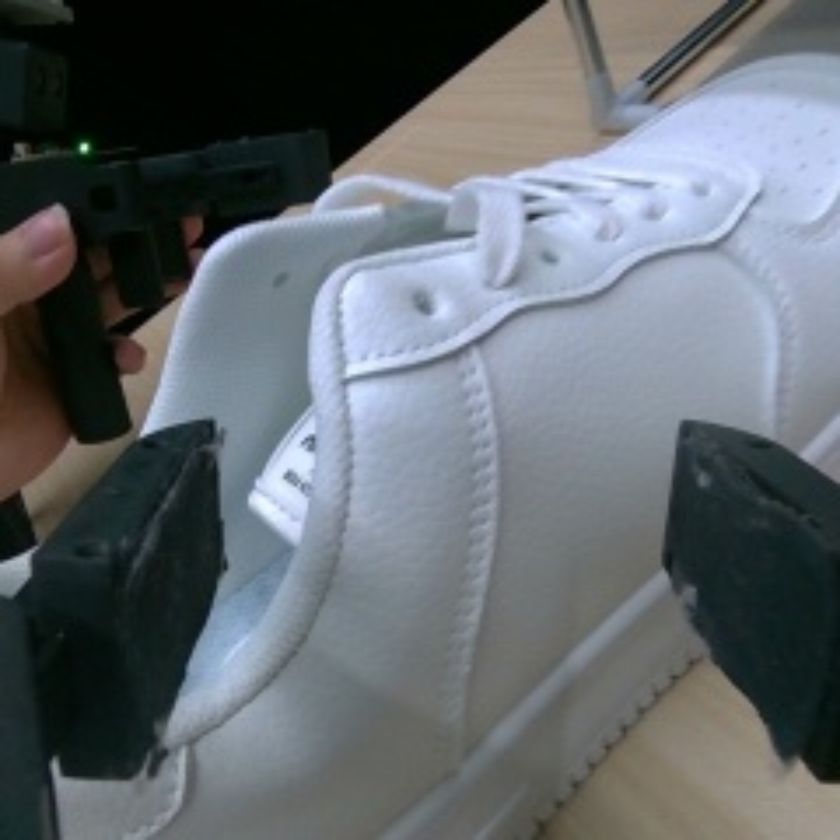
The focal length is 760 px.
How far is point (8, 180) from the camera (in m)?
0.239
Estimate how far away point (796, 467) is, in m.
0.084
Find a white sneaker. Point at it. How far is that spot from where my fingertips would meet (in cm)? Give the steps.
Where the fingertips would meet: pixel (436, 478), depth ≈ 11.2 cm
White sneaker: pixel (708, 271), depth ≈ 14.4 cm
Forward = object depth - fingertip depth = 14.4 - 11.2 = 3.2 cm
Right of the fingertips ≈ 5.4 cm
Down from the fingertips ≈ -3.7 cm
Total distance = √(forward² + right² + down²) = √(3.2² + 5.4² + (-3.7)²) = 7.3 cm
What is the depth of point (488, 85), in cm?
47.0
